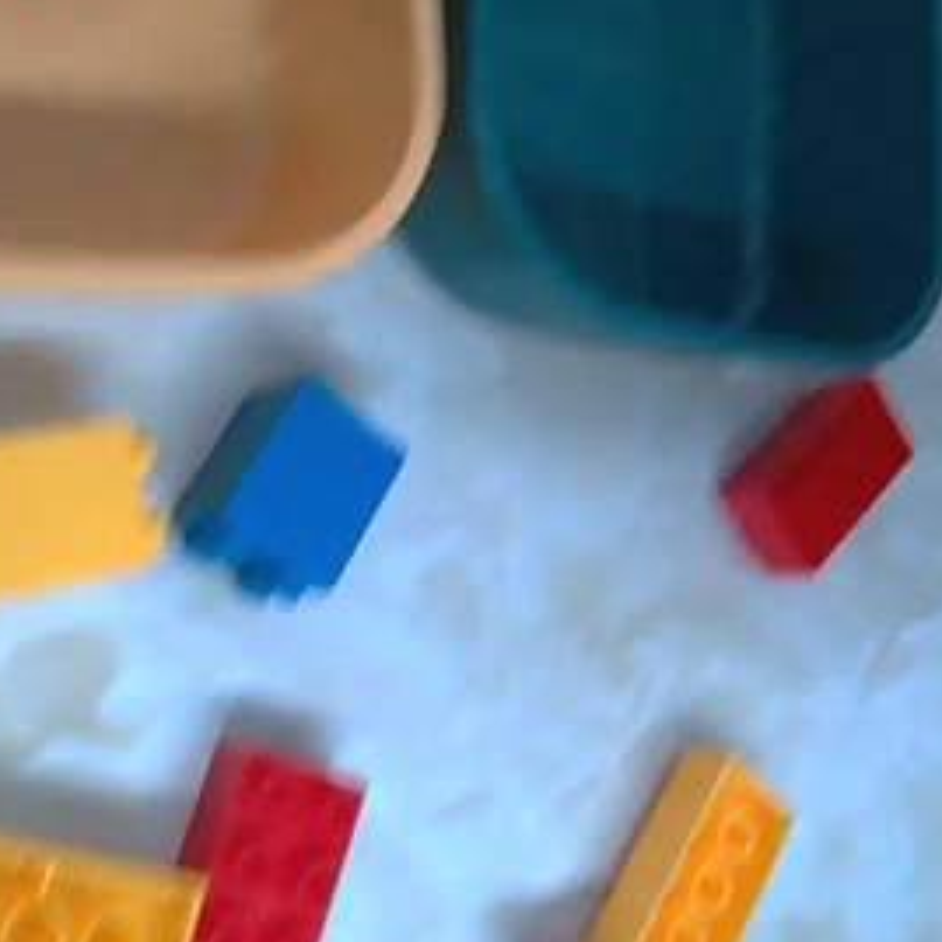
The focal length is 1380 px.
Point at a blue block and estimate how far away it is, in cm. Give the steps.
Position in the image: (285, 499)
Edges: (236, 574), (347, 407)
Apparent size = sqrt((347 - 236)^2 + (574 - 407)^2) = 201 px
True size ≈ 4.5 cm
Depth = focal length * true size / apparent size = 1380 * 4.5 / 201 = 30.9 cm
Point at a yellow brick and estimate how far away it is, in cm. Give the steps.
Position in the image: (705, 852)
Edges: (632, 848), (754, 909)
Apparent size = sqrt((754 - 632)^2 + (909 - 848)^2) = 136 px
True size ≈ 3.8 cm
Depth = focal length * true size / apparent size = 1380 * 3.8 / 136 = 38.6 cm
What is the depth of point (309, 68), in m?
0.329
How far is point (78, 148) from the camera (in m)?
0.316
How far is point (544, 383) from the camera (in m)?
0.387
